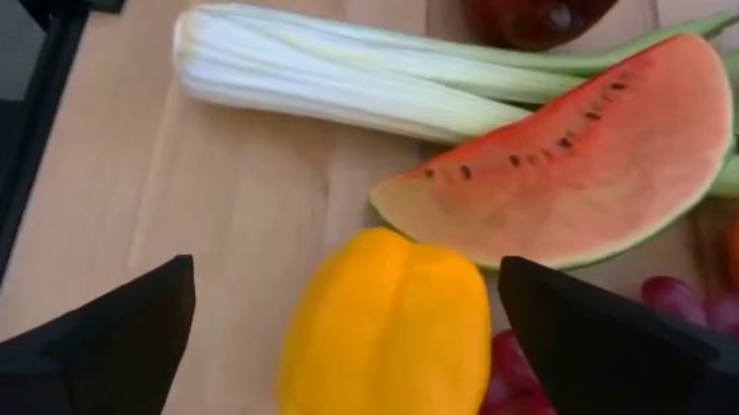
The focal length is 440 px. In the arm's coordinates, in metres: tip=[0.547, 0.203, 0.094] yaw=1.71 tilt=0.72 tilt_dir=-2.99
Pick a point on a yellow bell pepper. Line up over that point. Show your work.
Yellow bell pepper: at (384, 370)
Spot straight below the gripper: (349, 289)
Error right in the picture ≈ 0.009 m
Error up in the picture ≈ -0.024 m
Picture right, in the arm's axes = (cos(yaw), sin(yaw)) = (cos(1.71), sin(1.71)) = (-0.139, 0.990)
Picture up, in the arm's axes = (-sin(yaw), cos(yaw)) = (-0.990, -0.139)
Move = error right × picture right + error up × picture up = 0.009 × (-0.139, 0.990) + (-0.024) × (-0.990, -0.139) = (0.023, 0.012) m
New position = tip + move = (0.547, 0.203) + (0.023, 0.012) = (0.570, 0.215) m
Distance to move = √(0.023² + 0.012²) = 0.026 m
Lined up already (within 0.02 m)? 0.026 ≥ 0.02, so no
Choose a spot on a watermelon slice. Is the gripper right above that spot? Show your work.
Watermelon slice: at (559, 188)
Spot straight below the gripper: (349, 289)
Error right in the picture ≈ 0.086 m
Error up in the picture ≈ 0.043 m
Picture right, in the arm's axes = (cos(yaw), sin(yaw)) = (cos(1.71), sin(1.71)) = (-0.139, 0.990)
Picture up, in the arm's axes = (-sin(yaw), cos(yaw)) = (-0.990, -0.139)
Move = error right × picture right + error up × picture up = 0.086 × (-0.139, 0.990) + 0.043 × (-0.990, -0.139) = (-0.055, 0.079) m
New position = tip + move = (0.547, 0.203) + (-0.055, 0.079) = (0.492, 0.282) m
Distance to move = √((-0.055)² + 0.079²) = 0.096 m
Lined up (within 0.02 m)? 0.096 ≥ 0.02, so no
